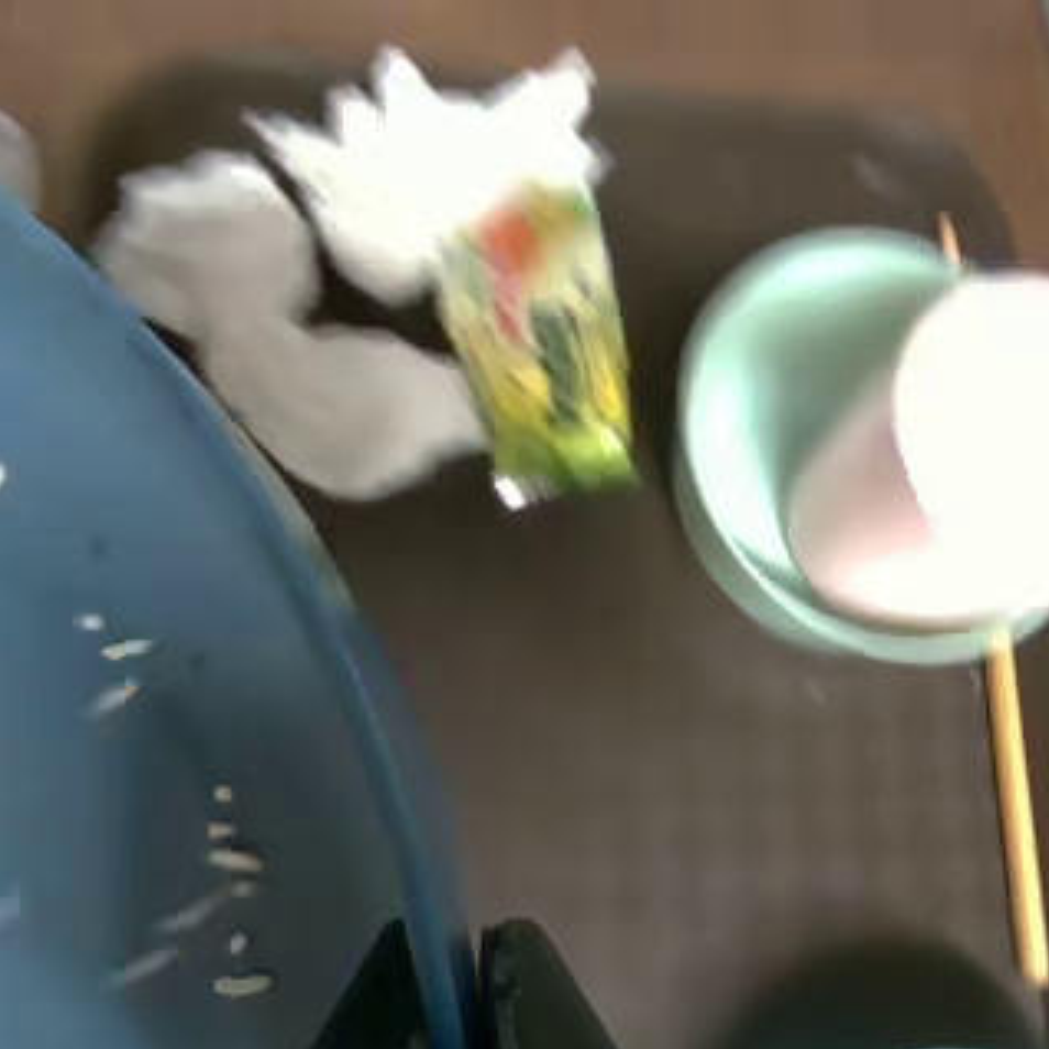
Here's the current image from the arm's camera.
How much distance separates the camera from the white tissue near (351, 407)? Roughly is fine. 12 inches
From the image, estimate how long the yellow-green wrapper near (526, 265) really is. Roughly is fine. 4 inches
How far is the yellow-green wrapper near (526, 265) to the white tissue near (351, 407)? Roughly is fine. 3 inches
